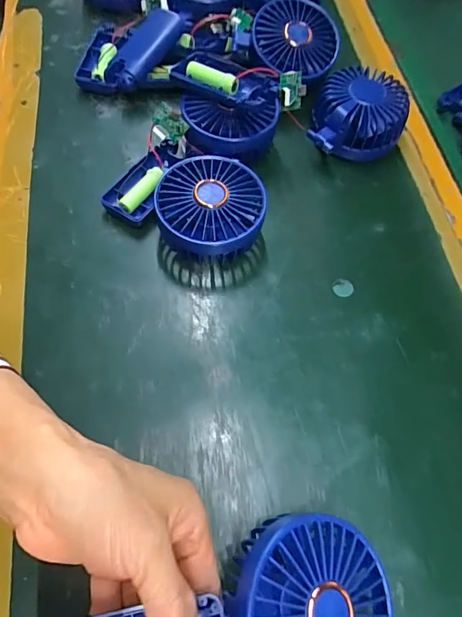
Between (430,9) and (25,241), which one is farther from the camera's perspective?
(430,9)

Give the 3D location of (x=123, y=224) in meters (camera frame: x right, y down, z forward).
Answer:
(-0.093, -0.073, 0.364)

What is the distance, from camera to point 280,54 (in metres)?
0.417

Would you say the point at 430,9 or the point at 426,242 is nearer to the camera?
the point at 426,242

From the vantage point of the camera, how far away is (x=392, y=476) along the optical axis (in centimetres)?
28.3

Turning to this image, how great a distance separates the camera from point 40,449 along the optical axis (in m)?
0.190

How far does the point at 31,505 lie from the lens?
185mm

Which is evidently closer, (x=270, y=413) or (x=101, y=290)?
(x=270, y=413)

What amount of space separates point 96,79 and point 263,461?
39.3 centimetres

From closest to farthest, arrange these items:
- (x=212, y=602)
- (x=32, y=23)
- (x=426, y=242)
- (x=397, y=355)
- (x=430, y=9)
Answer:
(x=212, y=602) < (x=397, y=355) < (x=426, y=242) < (x=32, y=23) < (x=430, y=9)

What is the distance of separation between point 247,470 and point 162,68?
1.263 feet

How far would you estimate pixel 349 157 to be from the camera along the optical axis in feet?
1.327

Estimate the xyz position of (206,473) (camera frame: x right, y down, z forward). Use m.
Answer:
(-0.016, 0.109, 0.279)

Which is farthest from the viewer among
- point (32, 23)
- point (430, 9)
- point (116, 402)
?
point (430, 9)

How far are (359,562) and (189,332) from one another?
0.598 feet

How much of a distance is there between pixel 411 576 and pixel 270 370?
0.503 ft

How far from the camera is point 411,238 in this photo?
1.234ft

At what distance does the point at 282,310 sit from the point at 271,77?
202 millimetres

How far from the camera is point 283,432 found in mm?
292

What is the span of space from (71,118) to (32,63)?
0.279 ft

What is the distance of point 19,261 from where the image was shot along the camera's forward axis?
33.7cm

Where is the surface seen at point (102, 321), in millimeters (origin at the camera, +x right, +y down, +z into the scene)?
(-98, 10, 321)

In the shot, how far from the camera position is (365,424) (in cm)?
29.8
